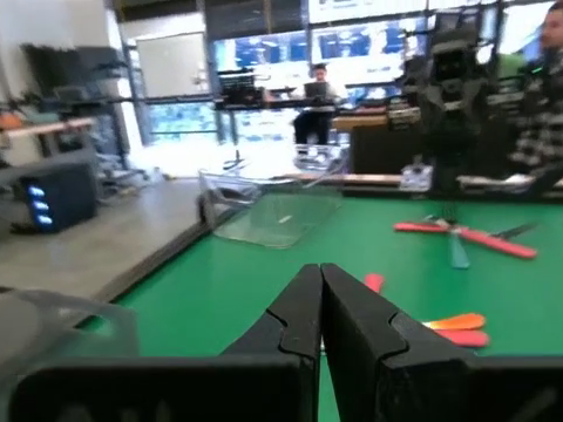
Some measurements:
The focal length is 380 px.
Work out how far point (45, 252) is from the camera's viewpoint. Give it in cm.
272.7 cm

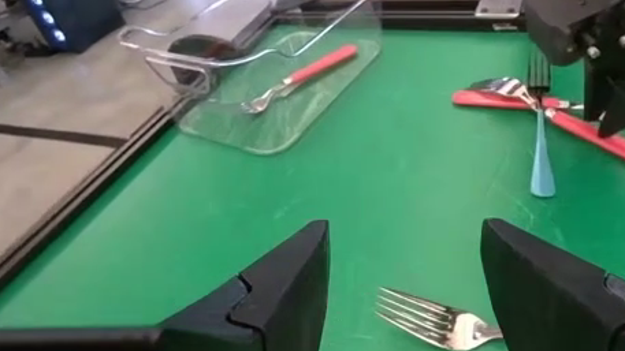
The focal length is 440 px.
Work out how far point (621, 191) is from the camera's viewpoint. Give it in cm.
29.6 cm

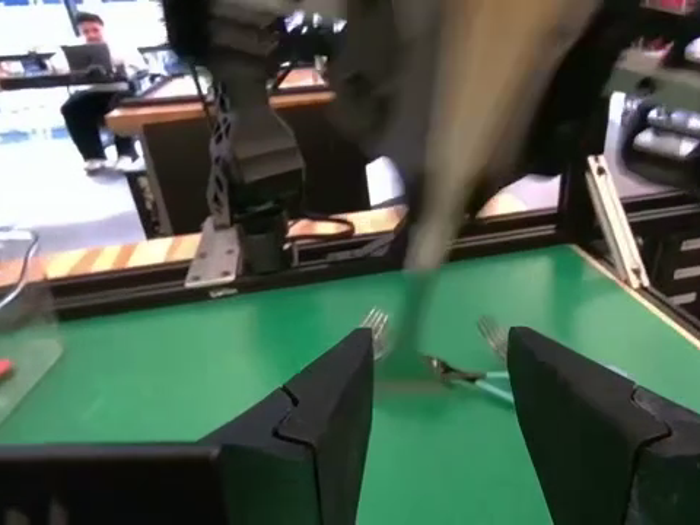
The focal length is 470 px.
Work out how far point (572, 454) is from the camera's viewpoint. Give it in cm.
7.2 cm

